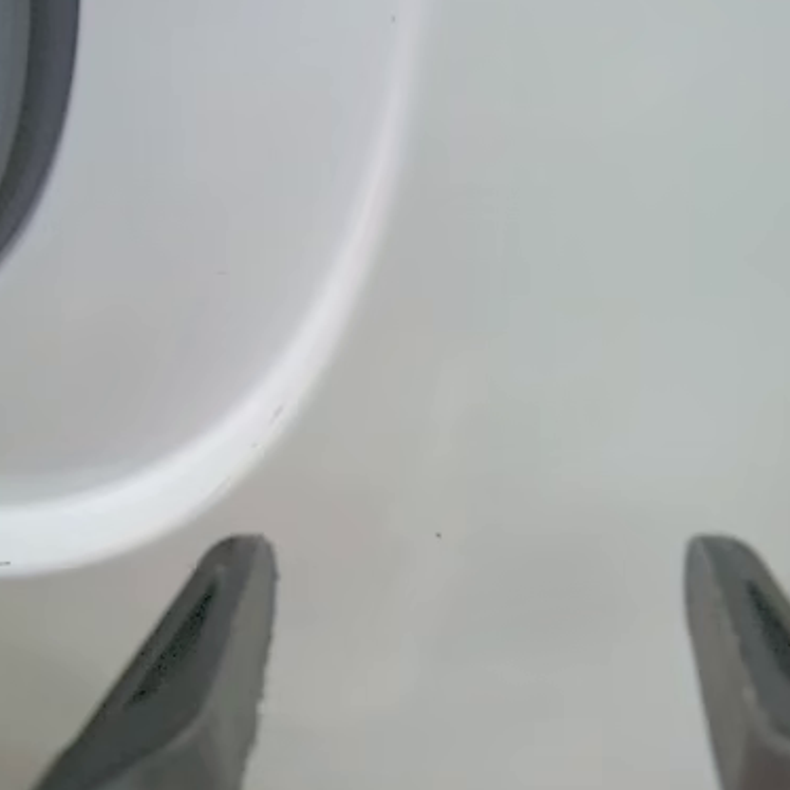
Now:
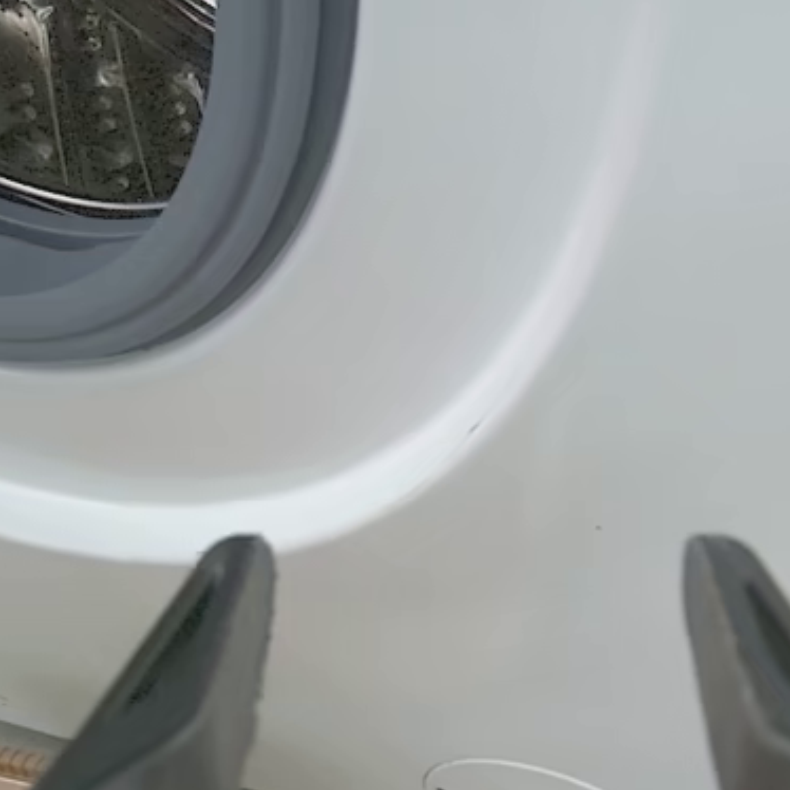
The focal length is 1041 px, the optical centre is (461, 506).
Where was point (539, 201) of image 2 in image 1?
[327, 117]
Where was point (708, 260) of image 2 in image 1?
[534, 190]
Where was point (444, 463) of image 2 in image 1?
[247, 459]
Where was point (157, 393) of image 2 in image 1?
out of view
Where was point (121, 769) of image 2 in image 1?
on the gripper
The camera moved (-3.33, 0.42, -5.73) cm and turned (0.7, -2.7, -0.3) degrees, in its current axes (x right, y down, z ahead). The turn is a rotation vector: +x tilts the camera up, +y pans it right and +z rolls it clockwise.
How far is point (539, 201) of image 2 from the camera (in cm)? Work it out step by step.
Same point in image 1: (327, 117)
Lens distortion: small
Without the rotation = (327, 117) rotated by (-0.7, 2.7, 0.3) degrees = (379, 133)
Parallax in x = 379 - 539 = -160 px
Pixels from centre = 379 - 461 = -82 px
Depth = (focal length * move right - pixels from centre * move ahead) / parallax = (1041 * (-3.33) - (-82) * (-5.73)) / (-160) = (-3466.53 - 469.86) / (-160) = -3936.39 / (-160) = 24.6 cm
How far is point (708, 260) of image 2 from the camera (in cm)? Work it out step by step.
Same point in image 1: (534, 190)
Lens distortion: small
Without the rotation = (534, 190) rotated by (-0.7, 2.7, 0.3) degrees = (585, 203)
Parallax in x = 585 - 708 = -123 px
Pixels from centre = 585 - 461 = 124 px
Depth = (focal length * move right - pixels from centre * move ahead) / parallax = (1041 * (-3.33) - 124 * (-5.73)) / (-123) = (-3466.53 - (-710.52)) / (-123) = -2756.01 / (-123) = 22.4 cm
